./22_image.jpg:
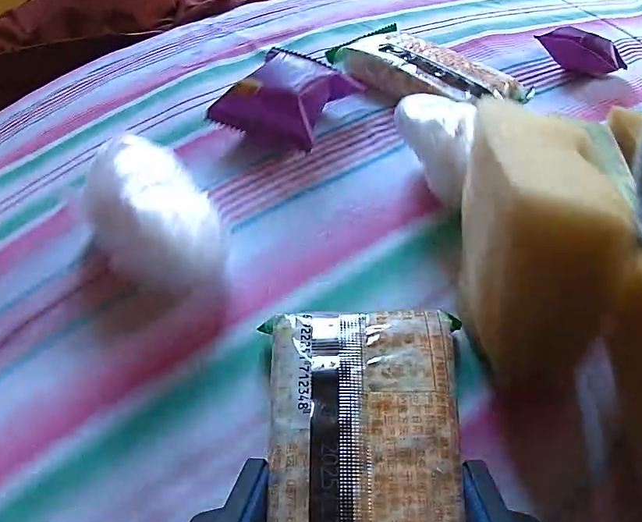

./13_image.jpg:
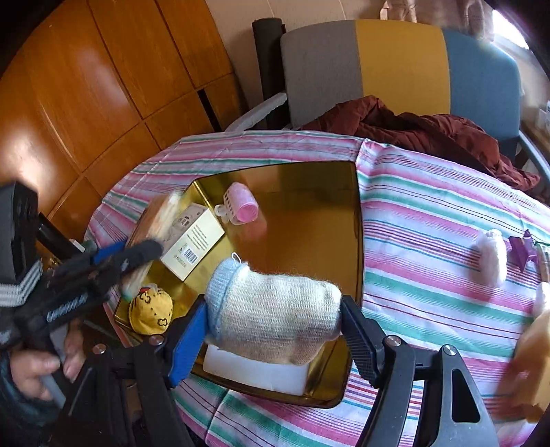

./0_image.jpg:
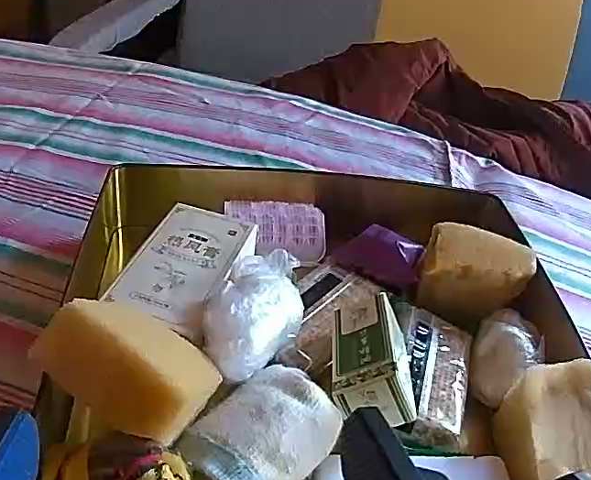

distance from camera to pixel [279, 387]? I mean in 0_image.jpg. About 24.0 centimetres.
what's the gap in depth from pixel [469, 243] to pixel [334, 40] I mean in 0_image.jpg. About 69.6 centimetres.
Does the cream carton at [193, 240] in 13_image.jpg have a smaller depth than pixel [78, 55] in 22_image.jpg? Yes.
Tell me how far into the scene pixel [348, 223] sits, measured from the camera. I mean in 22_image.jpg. About 18.6 centimetres.
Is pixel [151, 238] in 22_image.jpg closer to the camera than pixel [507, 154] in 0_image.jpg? Yes.
